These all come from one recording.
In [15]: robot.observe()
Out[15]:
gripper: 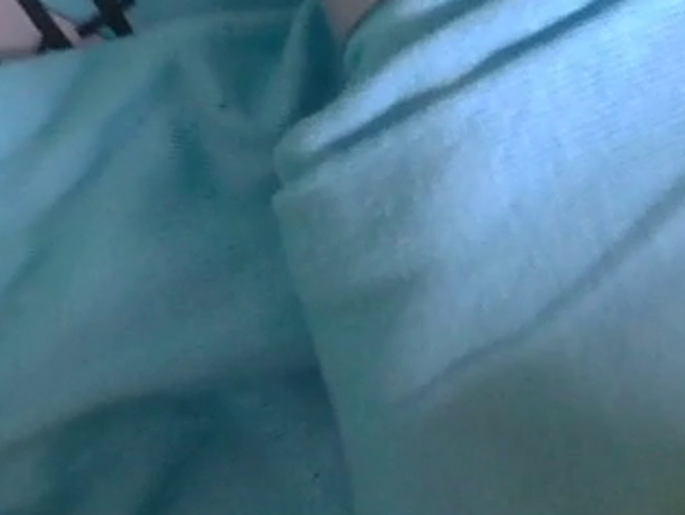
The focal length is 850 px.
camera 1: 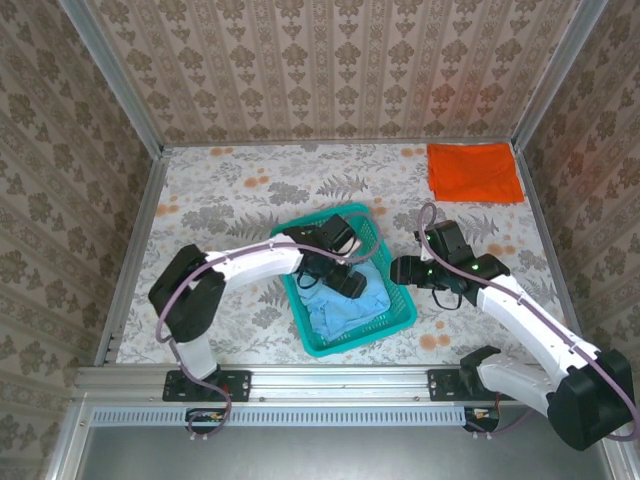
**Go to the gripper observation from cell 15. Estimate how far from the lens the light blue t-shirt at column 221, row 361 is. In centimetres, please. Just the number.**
10.8

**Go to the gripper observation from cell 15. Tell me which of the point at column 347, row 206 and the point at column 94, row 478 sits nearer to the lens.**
point at column 347, row 206

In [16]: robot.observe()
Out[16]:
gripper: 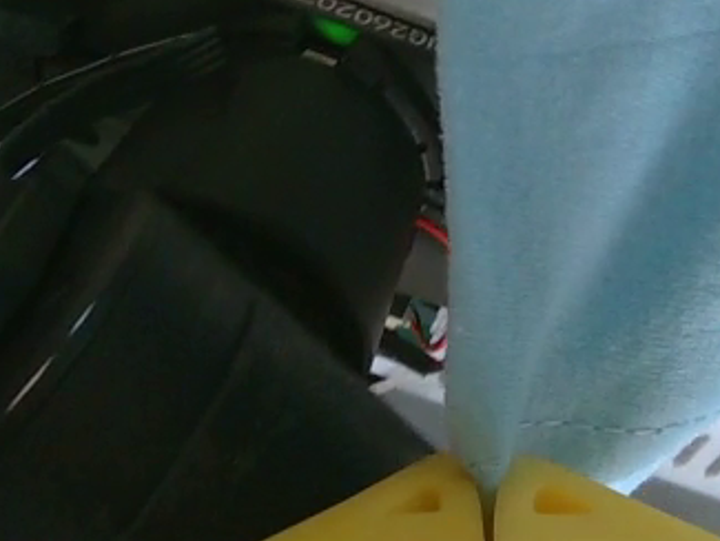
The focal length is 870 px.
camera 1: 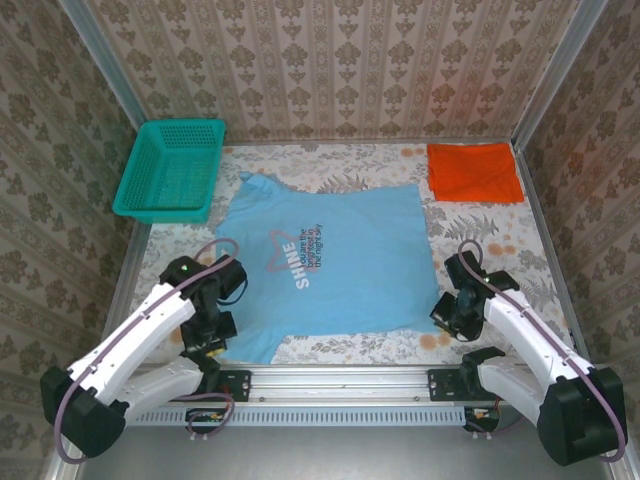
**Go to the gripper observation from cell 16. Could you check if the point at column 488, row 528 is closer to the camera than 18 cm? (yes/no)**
Yes.

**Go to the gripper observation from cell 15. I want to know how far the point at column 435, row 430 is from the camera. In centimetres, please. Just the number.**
8.6

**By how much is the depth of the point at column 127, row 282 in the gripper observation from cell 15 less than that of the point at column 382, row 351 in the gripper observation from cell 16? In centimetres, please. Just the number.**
14.0

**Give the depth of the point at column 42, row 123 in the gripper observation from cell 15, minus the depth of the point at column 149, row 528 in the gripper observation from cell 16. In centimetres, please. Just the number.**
2.1

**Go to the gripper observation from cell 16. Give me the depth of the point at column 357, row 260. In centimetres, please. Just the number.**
15.8

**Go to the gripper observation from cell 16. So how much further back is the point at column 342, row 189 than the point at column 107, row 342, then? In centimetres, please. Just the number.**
7.1

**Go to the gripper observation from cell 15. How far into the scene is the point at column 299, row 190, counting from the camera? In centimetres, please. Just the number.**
8.5

